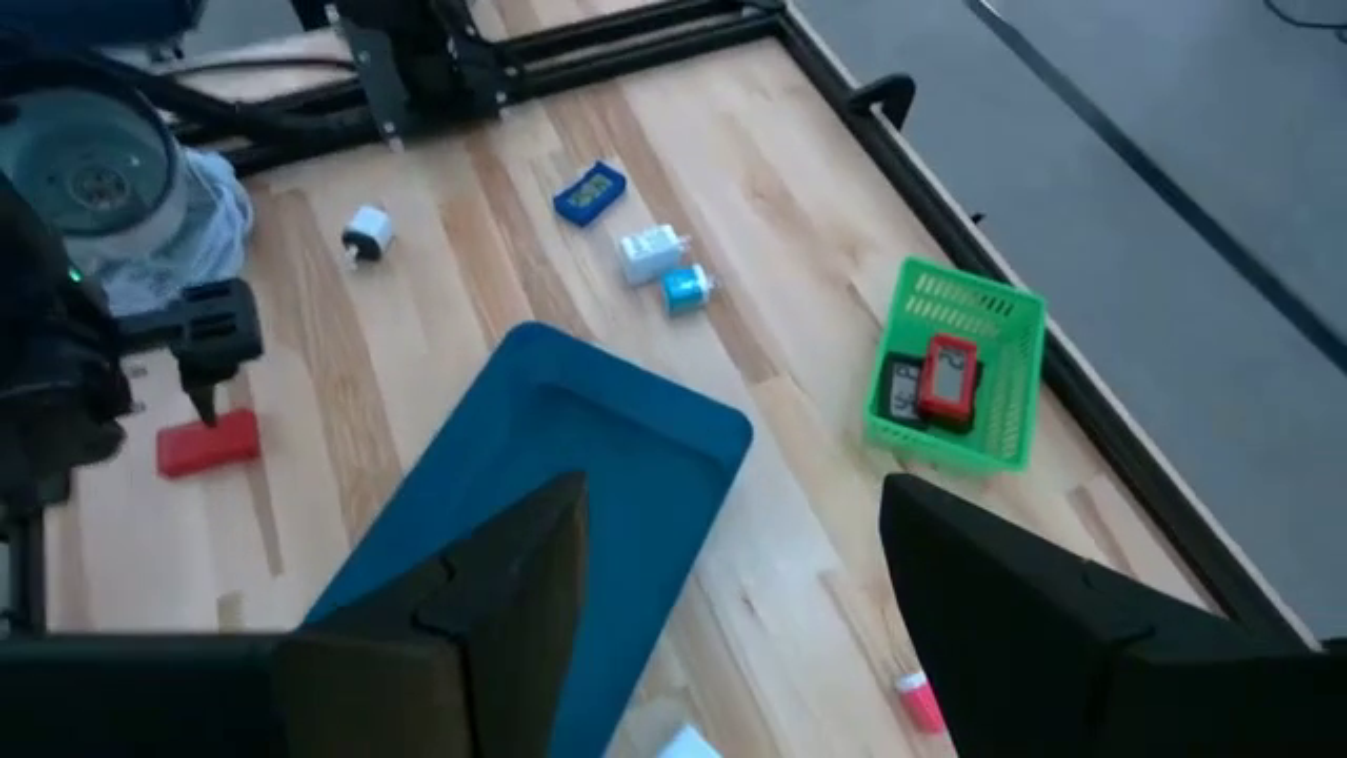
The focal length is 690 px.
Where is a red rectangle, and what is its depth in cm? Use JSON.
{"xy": [948, 409], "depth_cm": 50.3}
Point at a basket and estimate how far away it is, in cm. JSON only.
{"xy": [956, 304], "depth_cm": 55.0}
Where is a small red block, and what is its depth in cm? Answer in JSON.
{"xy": [198, 445], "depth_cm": 48.9}
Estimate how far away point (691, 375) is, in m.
0.543
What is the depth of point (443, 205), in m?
0.616
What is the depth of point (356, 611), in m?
0.063
